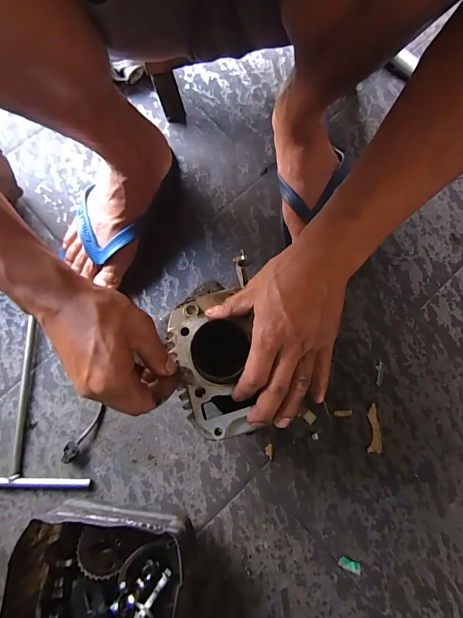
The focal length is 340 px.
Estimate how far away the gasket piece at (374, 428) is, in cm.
43.6
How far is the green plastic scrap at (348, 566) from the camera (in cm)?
40.3
